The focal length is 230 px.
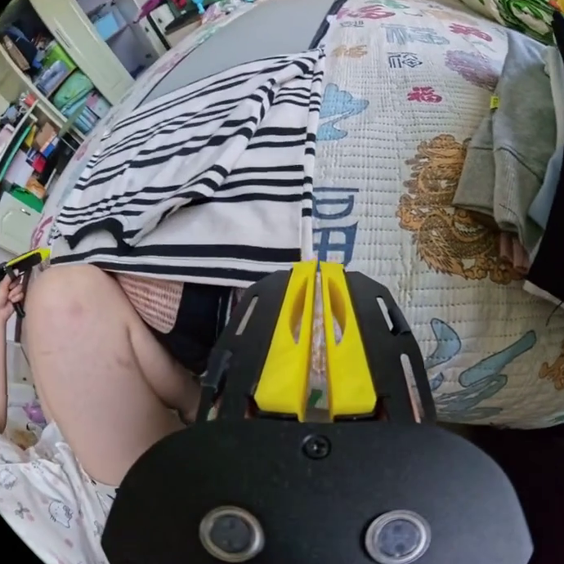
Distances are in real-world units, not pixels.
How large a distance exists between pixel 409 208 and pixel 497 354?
21.7 centimetres

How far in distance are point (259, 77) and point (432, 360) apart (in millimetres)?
607

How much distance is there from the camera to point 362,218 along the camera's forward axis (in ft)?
0.908

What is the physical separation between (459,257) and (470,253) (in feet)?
0.051

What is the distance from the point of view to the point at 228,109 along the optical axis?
0.379m

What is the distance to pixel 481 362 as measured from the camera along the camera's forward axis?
19.3 cm

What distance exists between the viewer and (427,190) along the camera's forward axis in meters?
0.251

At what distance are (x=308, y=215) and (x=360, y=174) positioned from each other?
0.102 m

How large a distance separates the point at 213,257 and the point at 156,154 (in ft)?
1.053

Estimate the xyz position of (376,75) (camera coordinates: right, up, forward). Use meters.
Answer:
(0.178, 0.425, 0.325)

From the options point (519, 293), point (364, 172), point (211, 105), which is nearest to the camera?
point (519, 293)

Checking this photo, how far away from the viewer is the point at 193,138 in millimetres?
386

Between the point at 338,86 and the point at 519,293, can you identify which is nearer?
the point at 519,293

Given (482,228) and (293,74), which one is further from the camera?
(293,74)

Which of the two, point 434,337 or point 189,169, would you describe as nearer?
point 434,337

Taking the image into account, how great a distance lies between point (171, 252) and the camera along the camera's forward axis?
0.328 metres

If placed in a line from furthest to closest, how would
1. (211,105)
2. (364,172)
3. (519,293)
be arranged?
(211,105) → (364,172) → (519,293)

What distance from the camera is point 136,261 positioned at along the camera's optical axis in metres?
0.350

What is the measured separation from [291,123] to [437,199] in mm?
267

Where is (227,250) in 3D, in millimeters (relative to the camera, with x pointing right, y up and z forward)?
(-72, 41, 299)

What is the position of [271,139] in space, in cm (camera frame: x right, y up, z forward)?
(-2.3, 23.0, 33.1)

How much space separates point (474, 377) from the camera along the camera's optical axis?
0.646ft

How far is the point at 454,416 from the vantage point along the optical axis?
221 millimetres
